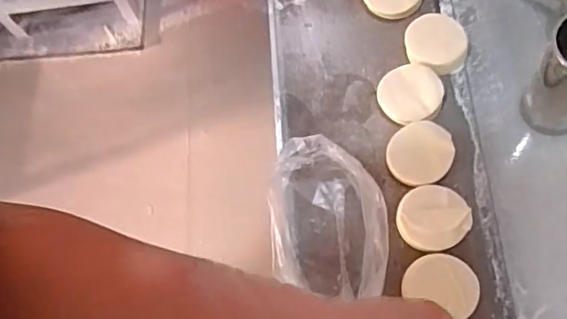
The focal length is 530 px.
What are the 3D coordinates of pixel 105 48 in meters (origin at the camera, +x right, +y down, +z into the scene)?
(-0.593, -0.369, 1.923)

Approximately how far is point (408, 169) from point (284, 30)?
1.007 ft

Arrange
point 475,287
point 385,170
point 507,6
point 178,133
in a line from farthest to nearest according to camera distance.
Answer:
point 178,133 > point 507,6 > point 385,170 > point 475,287

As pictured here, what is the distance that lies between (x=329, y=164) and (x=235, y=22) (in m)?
1.43

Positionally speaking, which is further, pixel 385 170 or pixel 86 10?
pixel 86 10

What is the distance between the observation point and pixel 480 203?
673 millimetres

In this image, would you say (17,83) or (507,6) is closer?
(507,6)

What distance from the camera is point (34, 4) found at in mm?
1886

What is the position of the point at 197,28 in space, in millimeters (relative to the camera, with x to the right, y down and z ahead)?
(-299, -465, 1994)

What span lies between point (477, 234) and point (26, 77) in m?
1.73

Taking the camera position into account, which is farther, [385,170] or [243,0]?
[243,0]

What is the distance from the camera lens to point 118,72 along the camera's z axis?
1903 mm

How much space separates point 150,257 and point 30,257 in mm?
73

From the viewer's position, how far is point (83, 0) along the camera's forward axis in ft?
6.23

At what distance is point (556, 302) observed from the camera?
0.62 m

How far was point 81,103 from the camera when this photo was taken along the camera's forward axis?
1896 mm

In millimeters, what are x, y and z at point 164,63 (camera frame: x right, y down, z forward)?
(-401, -325, 1929)

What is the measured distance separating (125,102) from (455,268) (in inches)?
58.43

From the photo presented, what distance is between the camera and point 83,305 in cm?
37.4

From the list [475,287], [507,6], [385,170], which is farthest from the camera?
[507,6]

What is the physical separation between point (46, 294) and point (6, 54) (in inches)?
73.17

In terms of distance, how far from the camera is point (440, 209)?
648 millimetres

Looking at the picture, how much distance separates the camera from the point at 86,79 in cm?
190.9
